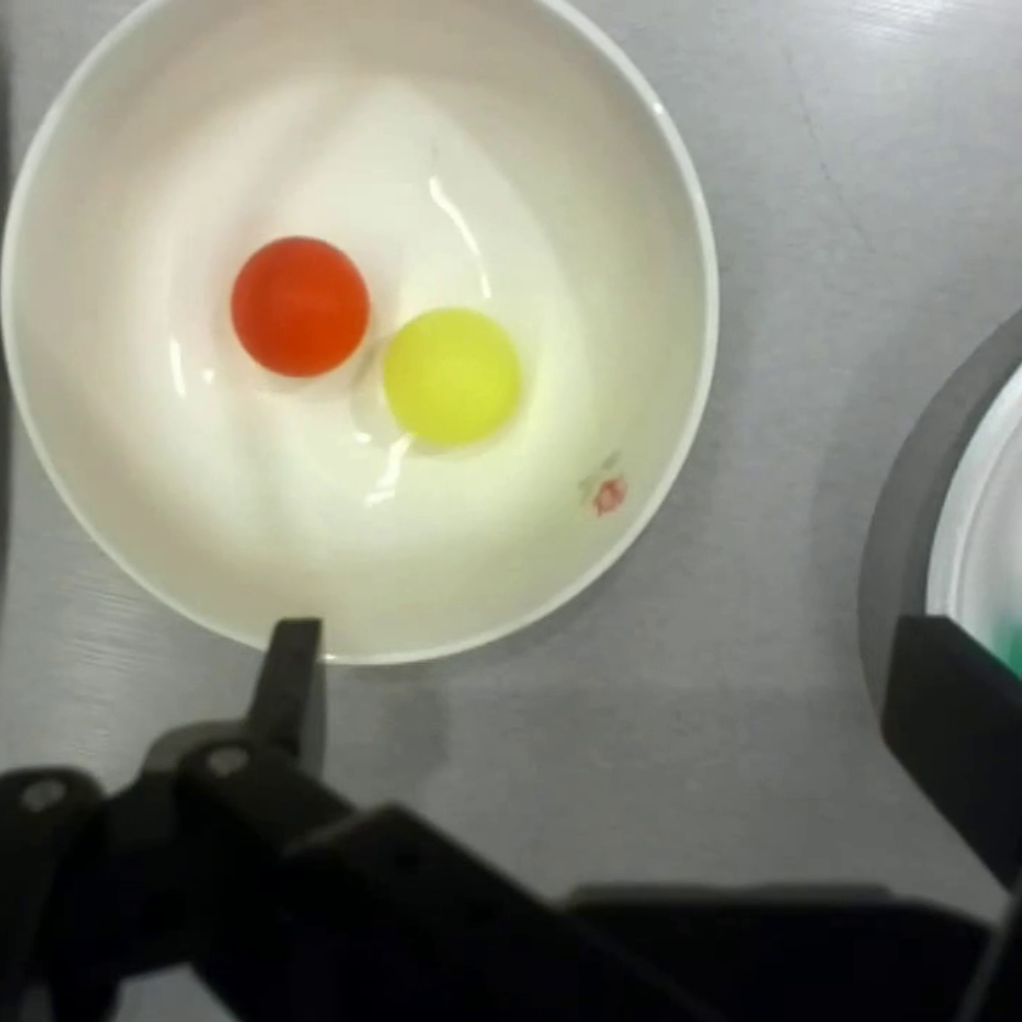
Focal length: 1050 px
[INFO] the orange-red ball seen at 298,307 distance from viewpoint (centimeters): 29.0
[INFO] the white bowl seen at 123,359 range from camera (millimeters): 306
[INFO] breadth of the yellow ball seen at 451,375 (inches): 1.5
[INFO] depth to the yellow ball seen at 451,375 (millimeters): 293
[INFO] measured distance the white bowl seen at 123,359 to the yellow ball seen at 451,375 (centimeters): 9.6
